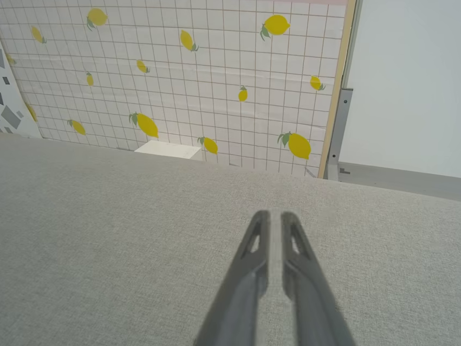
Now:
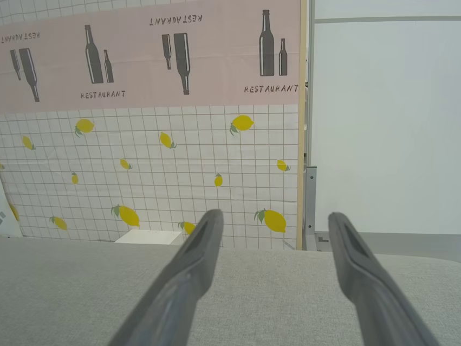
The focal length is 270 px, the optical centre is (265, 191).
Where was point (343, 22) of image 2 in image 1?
out of view
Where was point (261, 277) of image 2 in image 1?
[291, 204]
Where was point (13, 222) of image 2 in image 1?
[32, 123]
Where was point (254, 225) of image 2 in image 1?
[276, 149]
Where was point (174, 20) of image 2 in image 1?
out of view
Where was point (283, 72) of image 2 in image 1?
out of view
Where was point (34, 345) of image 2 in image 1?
[58, 249]
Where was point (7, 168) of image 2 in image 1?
[19, 63]
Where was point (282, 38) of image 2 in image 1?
out of view
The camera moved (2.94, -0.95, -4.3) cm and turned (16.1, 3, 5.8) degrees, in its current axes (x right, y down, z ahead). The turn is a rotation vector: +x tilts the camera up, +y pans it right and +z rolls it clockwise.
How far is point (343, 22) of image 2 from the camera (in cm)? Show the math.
Same point in image 1: out of view, so can't triangulate
Depth by eye ≈ 91.8 cm
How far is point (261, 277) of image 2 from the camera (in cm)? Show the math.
Same point in image 1: (291, 204)
Lens distortion: small
Corrected for the turn = (291, 204) rotated by (-16.1, -3, -5.8) degrees = (283, 281)
Parallax in x = 283 - 261 = 22 px
Pixels from centre = 283 - 265 = 18 px
Depth = (focal length × move right - pixels from centre × move ahead) / parallax = (270 × 2.94 - 18 × (-4.3)) / 22 = (793.8 - (-77.4)) / 22 = 871.2 / 22 = 39.6 cm
